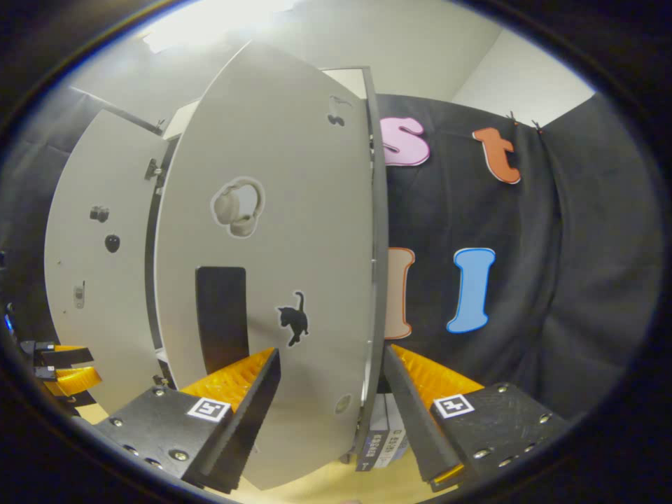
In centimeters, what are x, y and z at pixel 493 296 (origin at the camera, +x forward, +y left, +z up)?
(59.6, -52.1, -16.2)

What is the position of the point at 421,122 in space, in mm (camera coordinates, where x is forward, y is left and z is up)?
(628, -306, 523)

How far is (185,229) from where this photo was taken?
5.33 inches

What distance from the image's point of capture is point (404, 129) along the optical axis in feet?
2.085

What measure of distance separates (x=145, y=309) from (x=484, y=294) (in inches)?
37.29

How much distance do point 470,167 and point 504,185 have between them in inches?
5.76

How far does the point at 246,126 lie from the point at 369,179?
19.5 cm

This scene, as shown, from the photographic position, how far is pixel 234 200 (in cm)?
16.9

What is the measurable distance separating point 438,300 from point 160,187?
0.844 metres

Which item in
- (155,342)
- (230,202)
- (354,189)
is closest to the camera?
(230,202)

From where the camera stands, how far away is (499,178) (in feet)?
1.915

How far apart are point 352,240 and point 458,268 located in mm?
492

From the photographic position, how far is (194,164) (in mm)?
138

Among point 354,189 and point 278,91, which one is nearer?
point 278,91

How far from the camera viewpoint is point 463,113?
605 millimetres

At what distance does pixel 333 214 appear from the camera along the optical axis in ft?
0.848

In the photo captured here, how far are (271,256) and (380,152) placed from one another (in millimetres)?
249

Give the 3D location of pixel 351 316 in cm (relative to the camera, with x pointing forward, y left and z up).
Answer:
(27.8, -2.0, -9.5)

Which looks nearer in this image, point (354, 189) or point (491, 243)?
point (354, 189)

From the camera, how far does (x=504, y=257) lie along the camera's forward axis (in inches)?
23.10

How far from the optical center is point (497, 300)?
0.593 meters

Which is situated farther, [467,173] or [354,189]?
[467,173]

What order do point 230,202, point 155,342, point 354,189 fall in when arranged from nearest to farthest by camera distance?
point 230,202 < point 354,189 < point 155,342
